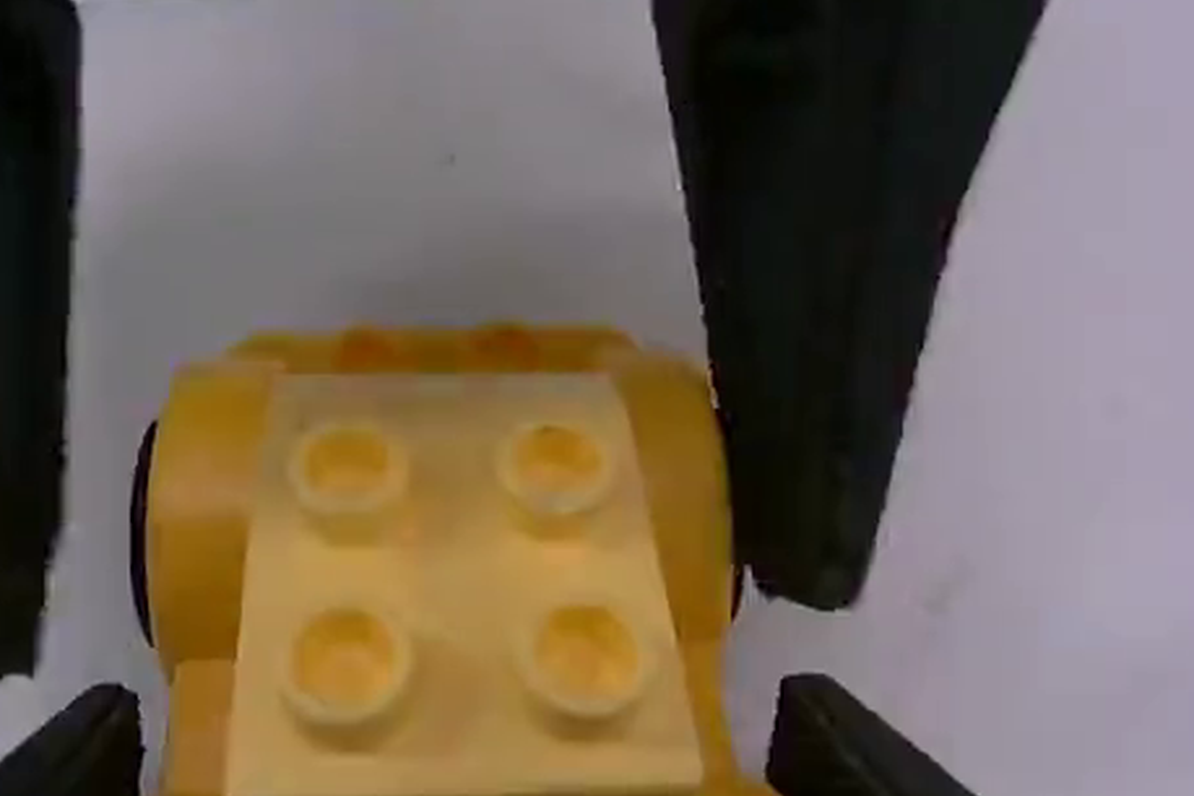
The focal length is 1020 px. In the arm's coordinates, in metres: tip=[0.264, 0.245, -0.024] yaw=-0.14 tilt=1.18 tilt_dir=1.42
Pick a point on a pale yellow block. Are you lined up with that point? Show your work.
Pale yellow block: pixel (435, 773)
Spot straight below the gripper: (470, 742)
Error right in the picture ≈ -0.003 m
Error up in the picture ≈ -0.012 m
Picture right, in the arm's axes = (cos(yaw), sin(yaw)) = (cos(-0.14), sin(-0.14)) = (0.990, -0.140)
Picture up, in the arm's axes = (-sin(yaw), cos(yaw)) = (0.140, 0.990)
Move = error right × picture right + error up × picture up = -0.003 × (0.990, -0.140) + (-0.012) × (0.140, 0.990) = (-0.005, -0.011) m
Target = tip + move = (0.264, 0.245) + (-0.005, -0.011) = (0.259, 0.234) m
Distance to move = √((-0.005)² + (-0.011)²) = 0.012 m
Lined up (within 0.02 m)? 0.012 < 0.02, so yes
